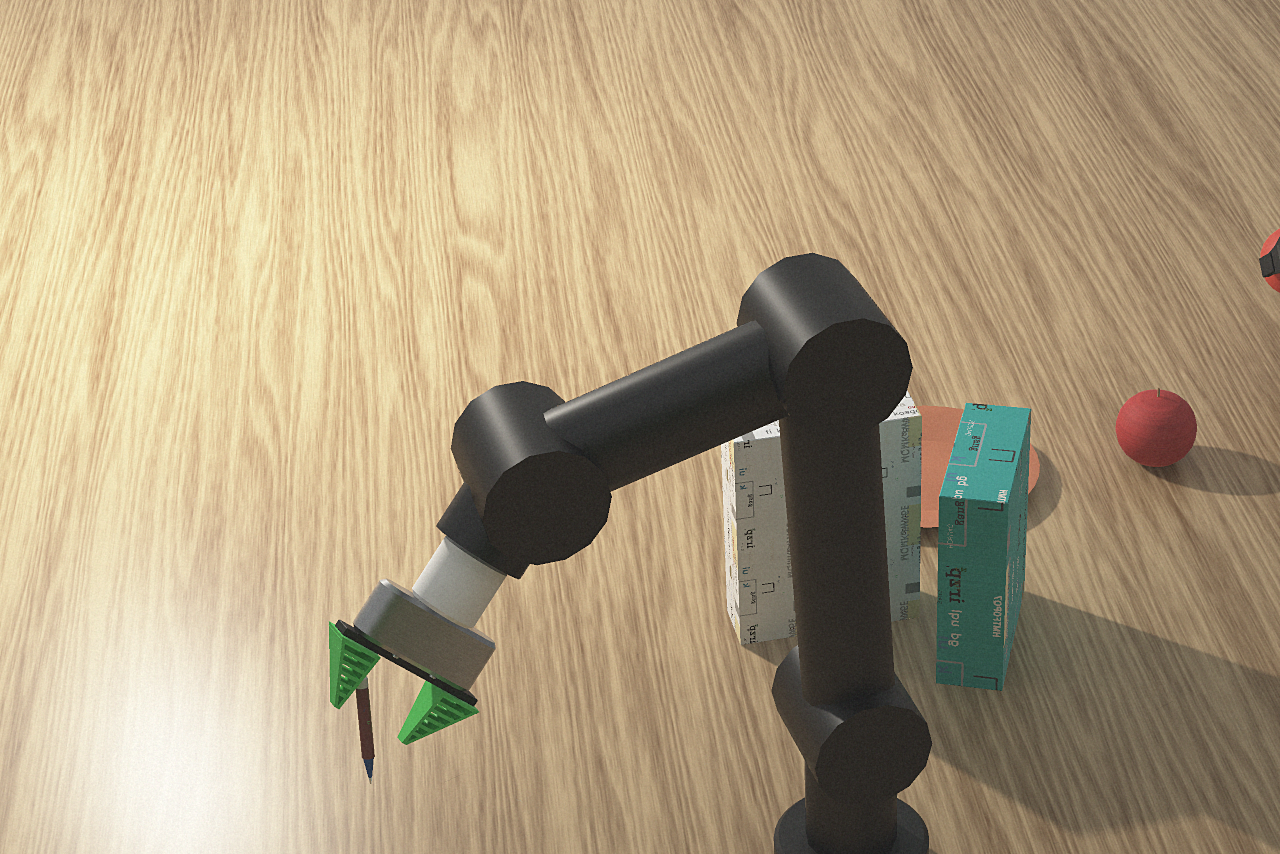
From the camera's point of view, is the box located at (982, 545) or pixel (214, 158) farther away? Pixel (214, 158), it's more distant.
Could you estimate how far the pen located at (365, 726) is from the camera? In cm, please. About 185 cm.
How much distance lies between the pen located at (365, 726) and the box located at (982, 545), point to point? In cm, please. 60 cm
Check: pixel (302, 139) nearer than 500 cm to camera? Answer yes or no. Yes.
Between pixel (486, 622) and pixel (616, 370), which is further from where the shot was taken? Pixel (616, 370).
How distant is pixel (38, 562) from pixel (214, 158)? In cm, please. Around 91 cm, point to point.
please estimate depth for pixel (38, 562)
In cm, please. I'd say 250 cm.
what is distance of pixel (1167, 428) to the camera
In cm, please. 250 cm.
